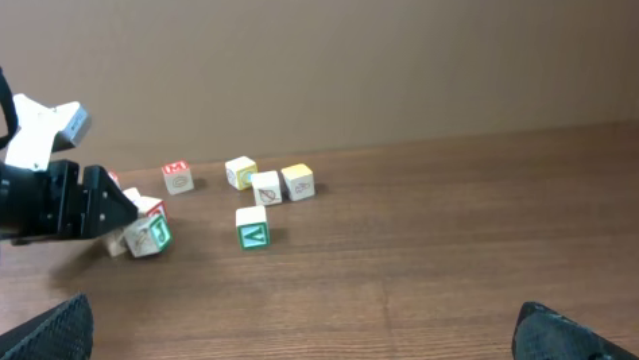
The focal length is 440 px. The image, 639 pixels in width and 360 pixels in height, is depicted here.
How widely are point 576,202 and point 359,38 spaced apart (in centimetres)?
32.1

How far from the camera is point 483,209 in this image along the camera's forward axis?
47.4 centimetres

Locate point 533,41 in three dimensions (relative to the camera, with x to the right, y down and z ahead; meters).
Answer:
(0.288, -0.188, 0.591)

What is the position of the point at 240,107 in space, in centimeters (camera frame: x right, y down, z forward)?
(-11.1, -10.3, 60.8)

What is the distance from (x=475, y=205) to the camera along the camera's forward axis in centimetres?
48.3

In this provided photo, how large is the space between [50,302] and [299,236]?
0.785 feet

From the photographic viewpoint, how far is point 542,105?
2.087 feet

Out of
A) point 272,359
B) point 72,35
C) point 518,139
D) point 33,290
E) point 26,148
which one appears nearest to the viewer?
point 272,359

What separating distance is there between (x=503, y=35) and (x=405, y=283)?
1.276ft

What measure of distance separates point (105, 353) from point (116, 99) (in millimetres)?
372

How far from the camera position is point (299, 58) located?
581 mm

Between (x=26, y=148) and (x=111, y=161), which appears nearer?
(x=26, y=148)

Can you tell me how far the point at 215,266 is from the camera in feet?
1.38

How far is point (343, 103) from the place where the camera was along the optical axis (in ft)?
2.02

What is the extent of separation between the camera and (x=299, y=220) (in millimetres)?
482

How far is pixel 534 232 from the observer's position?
43.1 centimetres

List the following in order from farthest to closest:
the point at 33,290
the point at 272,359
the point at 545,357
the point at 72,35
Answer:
the point at 72,35 → the point at 33,290 → the point at 272,359 → the point at 545,357

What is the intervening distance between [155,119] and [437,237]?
0.41 metres

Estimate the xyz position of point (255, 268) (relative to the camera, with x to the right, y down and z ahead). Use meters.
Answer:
(-0.060, 0.083, 0.413)

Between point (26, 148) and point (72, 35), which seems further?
point (72, 35)

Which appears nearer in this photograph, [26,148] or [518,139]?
[26,148]

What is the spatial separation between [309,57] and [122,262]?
34.2 centimetres

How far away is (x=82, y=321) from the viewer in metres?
0.09
